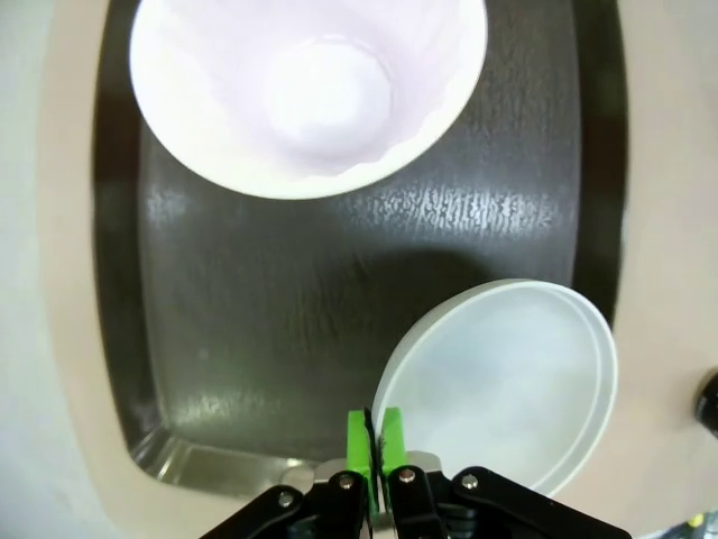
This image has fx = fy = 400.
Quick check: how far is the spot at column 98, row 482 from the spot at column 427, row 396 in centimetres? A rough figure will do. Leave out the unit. 31
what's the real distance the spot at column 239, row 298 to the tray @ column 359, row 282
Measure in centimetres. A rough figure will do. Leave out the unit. 7
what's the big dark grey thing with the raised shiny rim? a metal tray
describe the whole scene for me A dark metal tray sits on a pale surface, with a white bowl at the top of the view and a round, shallow white piece like a lid or dish at the lower right. A black gripper with bright green fingertips reaches in from the bottom, right at the edge of the round white piece. Part of a small black object shows at the right edge.
